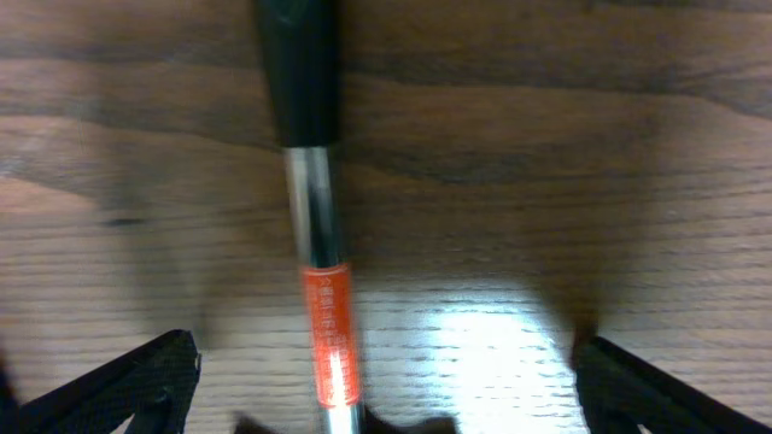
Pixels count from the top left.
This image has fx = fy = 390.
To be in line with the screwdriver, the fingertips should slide 1.5cm to the left.
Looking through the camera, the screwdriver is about 6.6cm away.
